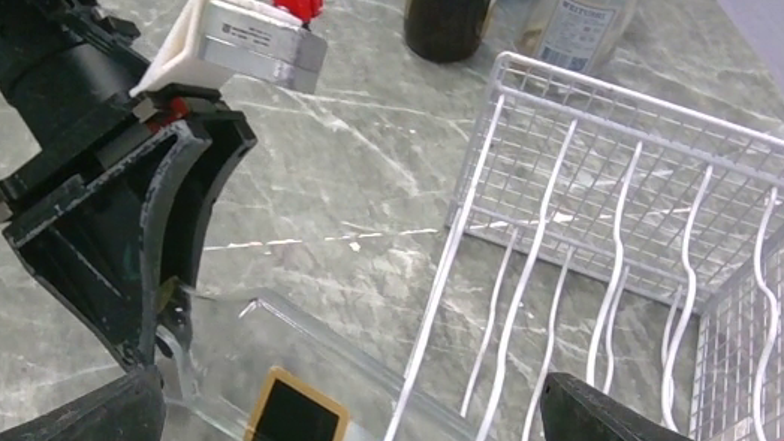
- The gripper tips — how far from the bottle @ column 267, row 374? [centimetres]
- 15.3 cm
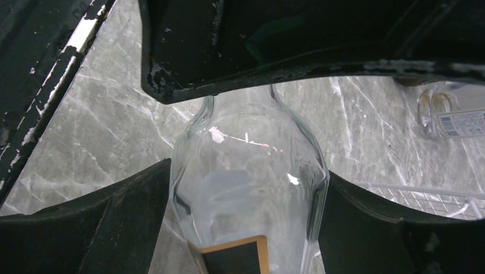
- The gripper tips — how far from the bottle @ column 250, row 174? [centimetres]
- 5.7 cm
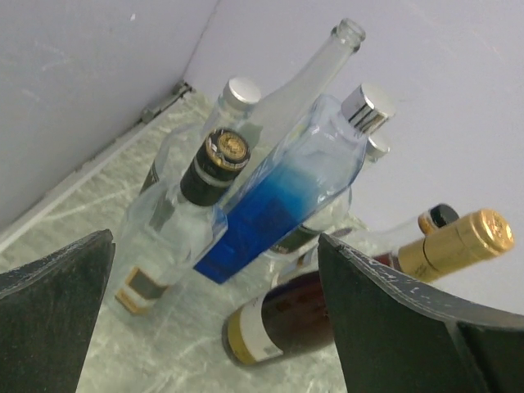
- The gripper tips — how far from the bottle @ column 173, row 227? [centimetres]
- 10.7 cm
